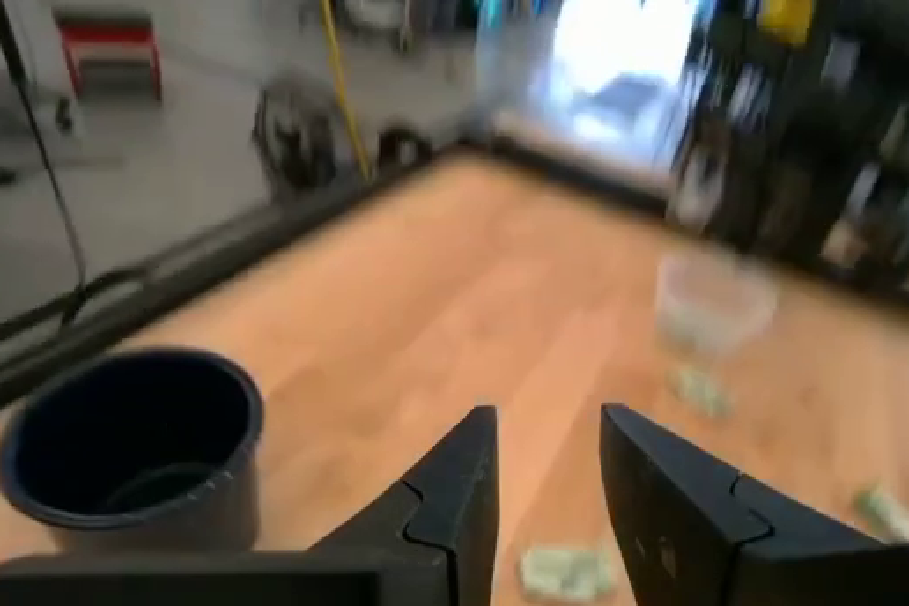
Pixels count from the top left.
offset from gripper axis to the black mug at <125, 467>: 20.3 cm to the left, 11.7 cm down
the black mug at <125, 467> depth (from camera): 29.7 cm
